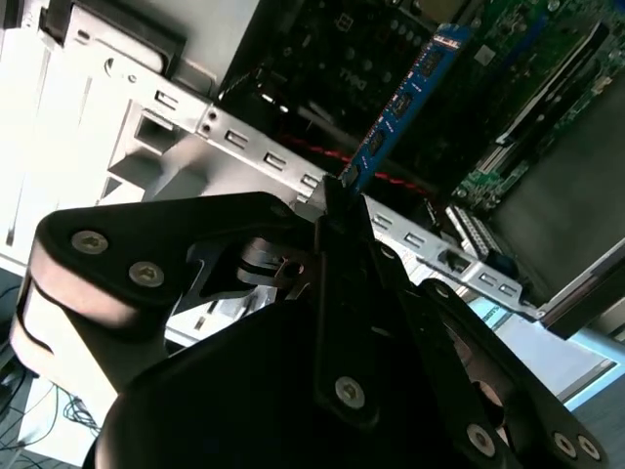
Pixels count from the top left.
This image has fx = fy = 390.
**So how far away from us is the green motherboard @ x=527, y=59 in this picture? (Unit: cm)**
Approximately 27.9 cm.

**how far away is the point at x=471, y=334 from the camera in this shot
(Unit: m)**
Approximately 0.109 m.

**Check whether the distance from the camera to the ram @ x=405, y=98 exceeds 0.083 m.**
Yes.

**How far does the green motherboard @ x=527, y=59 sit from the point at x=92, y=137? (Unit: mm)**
Approximately 384 mm.

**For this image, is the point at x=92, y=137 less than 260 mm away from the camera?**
No.

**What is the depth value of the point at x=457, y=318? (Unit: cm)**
Approximately 11.3 cm.

